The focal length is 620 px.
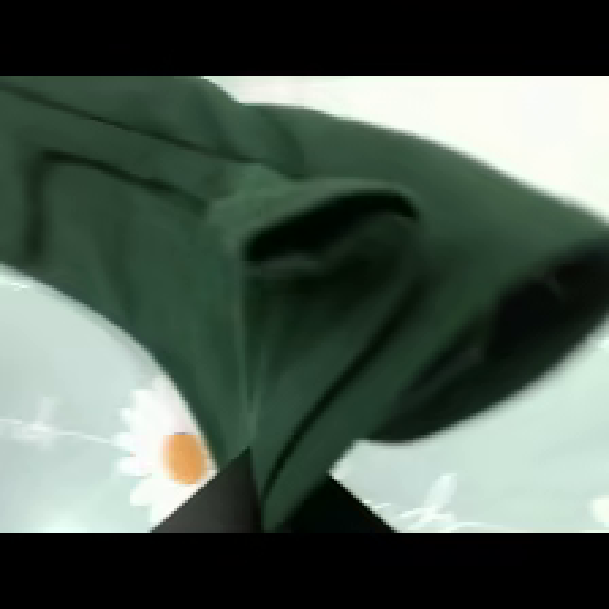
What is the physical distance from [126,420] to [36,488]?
11.9 cm

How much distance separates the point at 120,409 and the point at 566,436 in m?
0.31

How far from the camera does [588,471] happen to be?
1.125 feet

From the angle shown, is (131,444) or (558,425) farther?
(131,444)

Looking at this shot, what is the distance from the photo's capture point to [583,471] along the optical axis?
1.129 feet

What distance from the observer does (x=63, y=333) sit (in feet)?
1.64

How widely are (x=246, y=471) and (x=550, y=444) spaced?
0.25 meters

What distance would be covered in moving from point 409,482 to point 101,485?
25.0 centimetres

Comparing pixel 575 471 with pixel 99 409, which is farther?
pixel 99 409

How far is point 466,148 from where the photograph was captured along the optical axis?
1.151 ft

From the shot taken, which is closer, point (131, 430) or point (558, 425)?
point (558, 425)

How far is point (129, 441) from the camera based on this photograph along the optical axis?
486mm

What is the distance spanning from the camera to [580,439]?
13.52 inches

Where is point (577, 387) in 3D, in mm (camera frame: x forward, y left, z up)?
(341, -171, -27)

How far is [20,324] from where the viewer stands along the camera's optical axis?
51.5 centimetres

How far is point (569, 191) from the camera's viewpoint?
1.085ft

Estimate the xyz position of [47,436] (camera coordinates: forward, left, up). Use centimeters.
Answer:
(52.2, 18.2, -8.2)

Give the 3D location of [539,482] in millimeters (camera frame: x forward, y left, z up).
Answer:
(356, -157, -82)

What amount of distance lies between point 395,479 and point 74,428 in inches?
10.43

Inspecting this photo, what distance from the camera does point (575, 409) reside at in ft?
1.12
